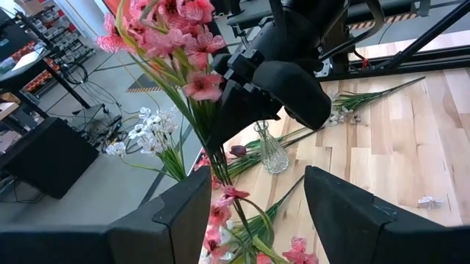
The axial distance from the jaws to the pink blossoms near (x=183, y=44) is 112 mm.
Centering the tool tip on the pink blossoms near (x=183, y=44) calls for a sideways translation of 54 mm left.
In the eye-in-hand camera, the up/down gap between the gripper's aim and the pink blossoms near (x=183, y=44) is 58 mm up.
